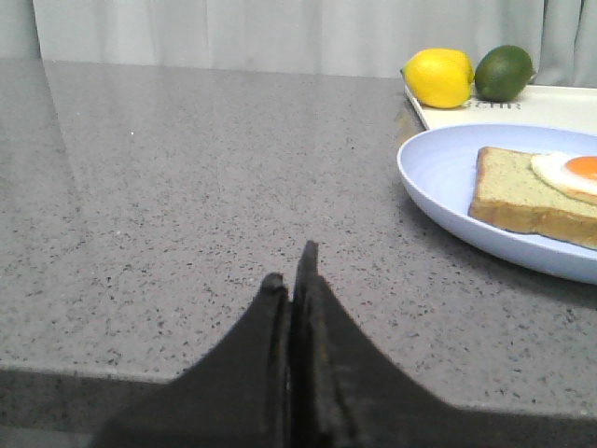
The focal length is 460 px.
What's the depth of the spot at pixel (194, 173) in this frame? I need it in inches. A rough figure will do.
15 in
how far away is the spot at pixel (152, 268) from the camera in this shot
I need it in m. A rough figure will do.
0.26 m
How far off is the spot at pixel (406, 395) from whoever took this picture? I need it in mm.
64 mm
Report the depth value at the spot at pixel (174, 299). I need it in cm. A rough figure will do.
23 cm
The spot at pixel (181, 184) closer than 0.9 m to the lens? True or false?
true
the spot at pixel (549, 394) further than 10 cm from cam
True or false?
true
